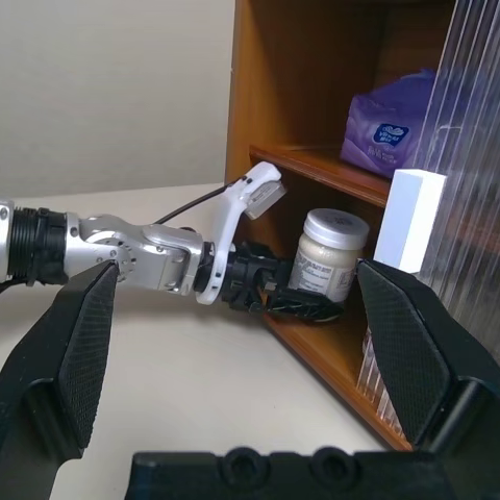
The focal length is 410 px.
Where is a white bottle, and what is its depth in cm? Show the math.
Pixel: (333, 236)
Edges: (316, 292), (341, 212)
Span in pixels = sqrt((341 - 316)**2 + (292 - 212)**2) = 84 px
Real span ~ 7.4 cm
Distance from the camera = focal length * real span / span in pixels = 410 * 7.4 / 84 = 36.1 cm
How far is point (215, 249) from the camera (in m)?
0.35
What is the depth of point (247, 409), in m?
0.32
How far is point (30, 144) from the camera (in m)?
0.88
